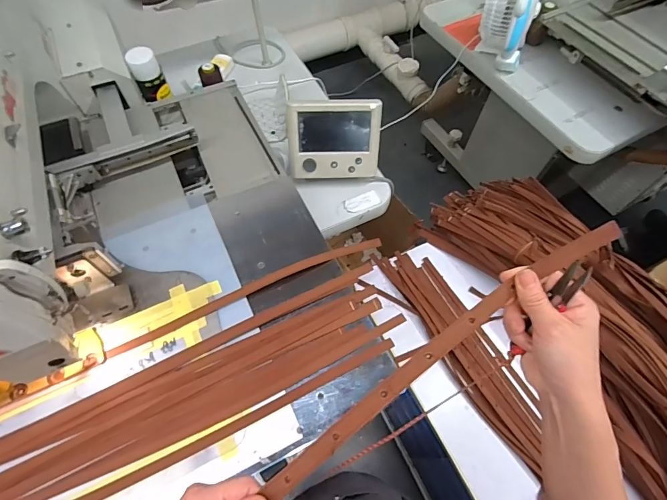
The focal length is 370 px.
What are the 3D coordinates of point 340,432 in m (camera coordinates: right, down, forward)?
(0.006, 0.148, 0.303)

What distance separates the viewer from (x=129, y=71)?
2.705 feet

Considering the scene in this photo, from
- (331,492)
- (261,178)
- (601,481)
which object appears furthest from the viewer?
(261,178)

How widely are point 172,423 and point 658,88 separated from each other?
1577mm

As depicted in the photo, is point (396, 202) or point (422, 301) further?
point (396, 202)

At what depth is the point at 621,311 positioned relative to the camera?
2.593 ft

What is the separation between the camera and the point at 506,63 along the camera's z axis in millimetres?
1102

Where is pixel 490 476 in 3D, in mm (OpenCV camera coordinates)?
(347, 499, 825)

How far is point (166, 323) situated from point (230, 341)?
10.9cm

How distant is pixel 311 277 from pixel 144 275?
28.1 centimetres

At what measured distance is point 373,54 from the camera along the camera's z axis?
80.47 inches

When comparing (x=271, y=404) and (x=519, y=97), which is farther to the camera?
(x=519, y=97)

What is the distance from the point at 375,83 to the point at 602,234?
199.8cm

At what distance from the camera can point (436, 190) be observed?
2001 millimetres

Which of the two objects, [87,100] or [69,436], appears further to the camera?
[87,100]

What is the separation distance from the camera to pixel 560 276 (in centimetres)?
32.8

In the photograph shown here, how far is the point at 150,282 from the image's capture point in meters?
0.628

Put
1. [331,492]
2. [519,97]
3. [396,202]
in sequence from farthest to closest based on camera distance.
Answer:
1. [396,202]
2. [519,97]
3. [331,492]

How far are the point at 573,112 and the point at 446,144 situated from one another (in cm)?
77.4

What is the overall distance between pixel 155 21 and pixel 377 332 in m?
1.323

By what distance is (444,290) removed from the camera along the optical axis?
1.001 metres

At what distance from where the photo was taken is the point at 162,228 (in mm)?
693

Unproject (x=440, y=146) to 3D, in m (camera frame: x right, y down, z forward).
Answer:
(0.539, -0.522, 1.879)
